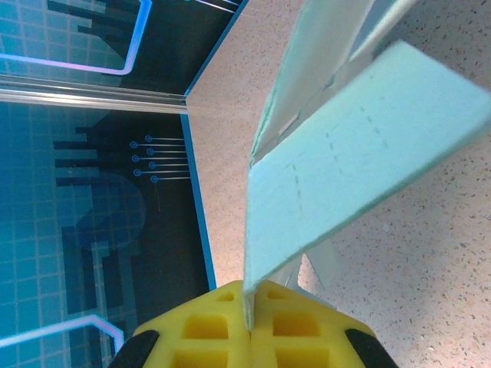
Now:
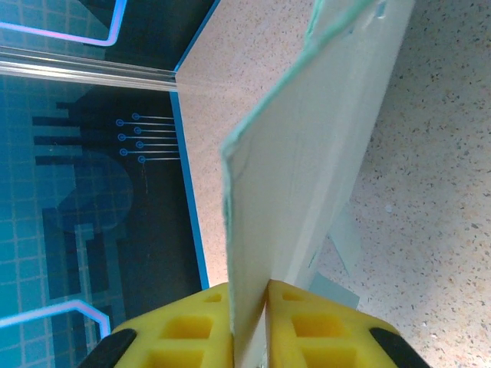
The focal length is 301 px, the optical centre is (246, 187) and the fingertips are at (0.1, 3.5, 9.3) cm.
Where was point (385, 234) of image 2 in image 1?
[383, 252]
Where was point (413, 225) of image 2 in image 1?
[409, 244]
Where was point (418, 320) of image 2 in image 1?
[416, 333]
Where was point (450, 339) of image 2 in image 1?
[446, 351]
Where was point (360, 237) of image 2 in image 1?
[360, 254]
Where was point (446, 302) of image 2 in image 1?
[441, 316]
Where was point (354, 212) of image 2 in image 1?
[355, 231]
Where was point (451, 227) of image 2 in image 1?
[442, 246]
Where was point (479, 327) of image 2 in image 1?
[471, 340]
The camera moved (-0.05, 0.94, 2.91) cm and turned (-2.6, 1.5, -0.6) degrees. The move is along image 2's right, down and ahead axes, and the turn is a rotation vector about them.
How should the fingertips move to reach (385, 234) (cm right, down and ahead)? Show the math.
In image 1: (383, 252)
Lens distortion: small
Without the rotation = (383, 252) rotated by (2.6, -1.5, 0.6) degrees = (372, 239)
Parallax in x = 372 - 385 = -13 px
Pixels from centre = 372 - 246 = 126 px
Depth = (focal length × move right - pixels from centre × move ahead) / parallax = (301 × (-0.05) - 126 × 2.91) / (-13) = (-15.05 - 366.66) / (-13) = -381.71 / (-13) = 29.4 cm
Right of the camera = (x - centre x) × depth / focal length = (385 - 246) × 29.4 / 301 = 13.6 cm
Down from the camera = (y - centre y) × depth / focal length = (234 - 187) × 29.4 / 301 = 4.6 cm
From the fingertips = (right, down, depth) - fingertips = (13.6, 4.6, 29.4) - (0.1, 3.5, 9.3) = (13.5, 1.1, 20.1) cm
Would closing now pinch that exact spot? no
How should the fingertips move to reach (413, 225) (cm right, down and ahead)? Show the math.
In image 1: (409, 244)
Lens distortion: small
Without the rotation = (409, 244) rotated by (2.6, -1.5, 0.6) degrees = (397, 231)
Parallax in x = 397 - 413 = -16 px
Pixels from centre = 397 - 246 = 151 px
Depth = (focal length × move right - pixels from centre × move ahead) / parallax = (301 × (-0.05) - 151 × 2.91) / (-16) = (-15.05 - 439.41) / (-16) = -454.46 / (-16) = 28.4 cm
Right of the camera ≈ 15.9 cm
Down from the camera ≈ 3.7 cm
From the fingertips = (right, down, depth) - fingertips = (15.9, 3.7, 28.4) - (0.1, 3.5, 9.3) = (15.8, 0.2, 19.1) cm
Would closing now pinch that exact spot? no
